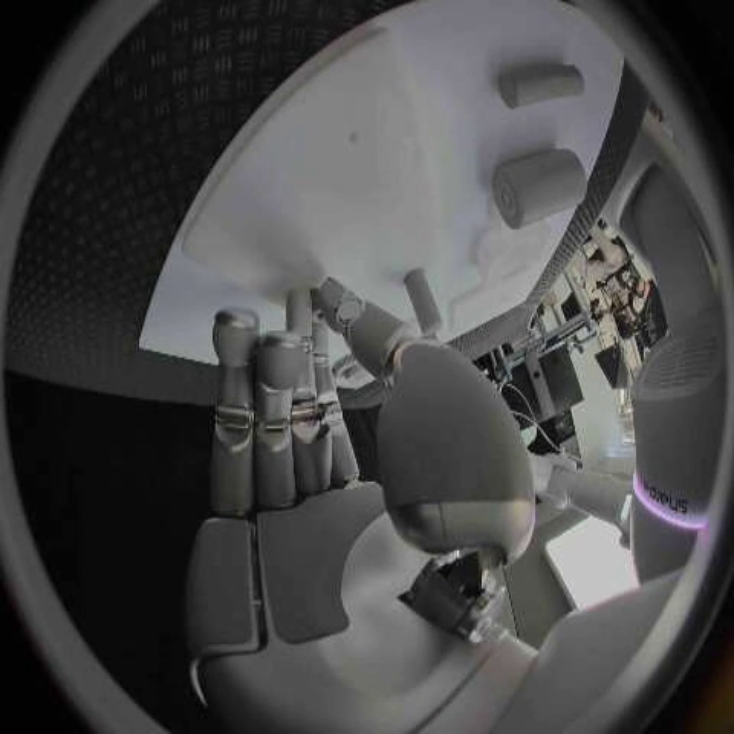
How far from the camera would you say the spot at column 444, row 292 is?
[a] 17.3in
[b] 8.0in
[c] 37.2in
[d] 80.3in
b
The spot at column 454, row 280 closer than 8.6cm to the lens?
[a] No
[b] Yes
a
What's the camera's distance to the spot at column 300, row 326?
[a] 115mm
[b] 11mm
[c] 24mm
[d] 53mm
a
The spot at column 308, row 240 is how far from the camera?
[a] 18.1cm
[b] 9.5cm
b
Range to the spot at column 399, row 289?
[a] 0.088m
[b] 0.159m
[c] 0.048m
b
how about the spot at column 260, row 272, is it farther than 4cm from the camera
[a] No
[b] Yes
b
